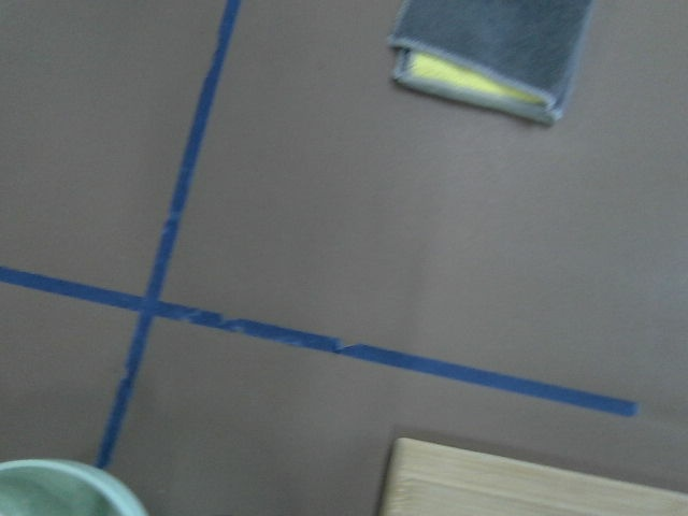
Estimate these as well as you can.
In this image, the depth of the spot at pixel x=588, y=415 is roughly 32 cm.
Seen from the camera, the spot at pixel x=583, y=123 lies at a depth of 35 cm.
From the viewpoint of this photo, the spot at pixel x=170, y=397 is 32 cm away.
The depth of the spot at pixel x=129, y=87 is 35 cm.
